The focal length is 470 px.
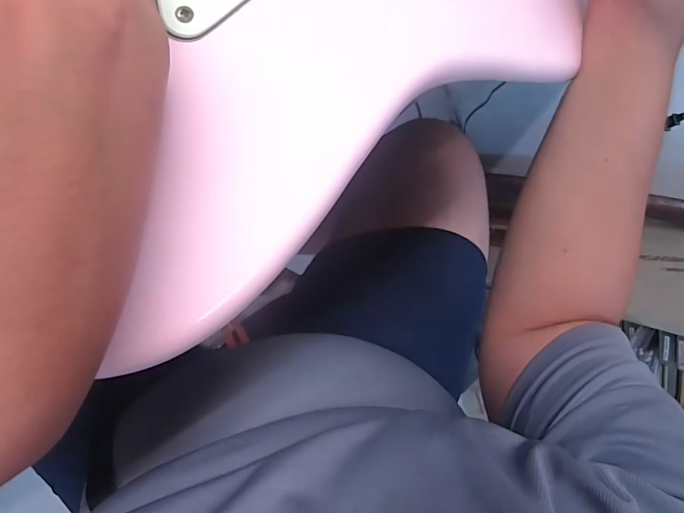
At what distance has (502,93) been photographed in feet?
3.474

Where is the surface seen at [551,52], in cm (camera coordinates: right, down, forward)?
(12.8, -11.7, 23.5)

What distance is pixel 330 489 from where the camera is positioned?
0.675 ft

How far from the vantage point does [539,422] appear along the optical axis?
247 mm

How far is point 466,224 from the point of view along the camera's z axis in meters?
0.526

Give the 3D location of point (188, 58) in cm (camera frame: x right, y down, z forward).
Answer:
(-4.7, -6.4, 13.3)

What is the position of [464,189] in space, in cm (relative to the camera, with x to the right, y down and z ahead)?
(14.8, -7.9, 53.9)

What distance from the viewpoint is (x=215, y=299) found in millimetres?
151

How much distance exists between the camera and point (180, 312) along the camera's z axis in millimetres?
145

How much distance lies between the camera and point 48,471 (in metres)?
0.347

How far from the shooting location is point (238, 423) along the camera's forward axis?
0.301m

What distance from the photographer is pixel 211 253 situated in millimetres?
148
